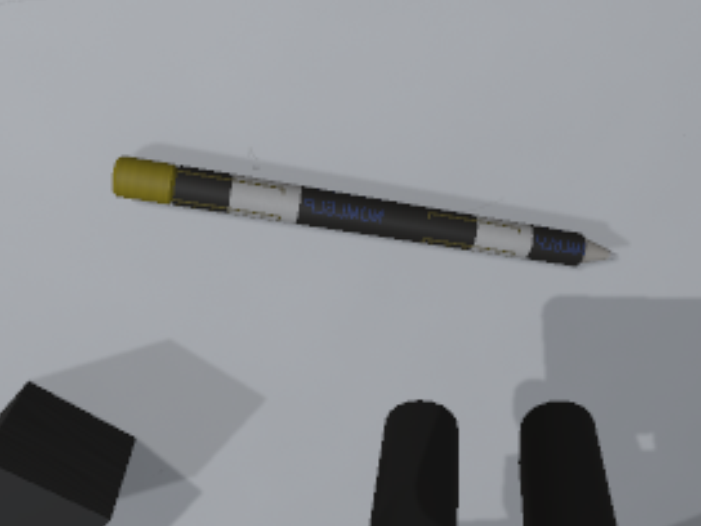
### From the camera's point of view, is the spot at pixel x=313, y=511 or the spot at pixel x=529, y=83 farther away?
The spot at pixel x=313, y=511

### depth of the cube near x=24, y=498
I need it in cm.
Approx. 16.8 cm

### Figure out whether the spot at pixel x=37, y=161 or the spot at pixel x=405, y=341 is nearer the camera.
The spot at pixel x=37, y=161

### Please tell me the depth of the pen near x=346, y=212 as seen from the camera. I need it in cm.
Approx. 17.2 cm

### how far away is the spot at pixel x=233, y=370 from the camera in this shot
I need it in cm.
Approx. 19.7 cm

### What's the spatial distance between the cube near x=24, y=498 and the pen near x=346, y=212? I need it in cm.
Approx. 9.8 cm

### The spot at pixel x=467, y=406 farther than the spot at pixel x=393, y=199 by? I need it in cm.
Approx. 2.8 cm

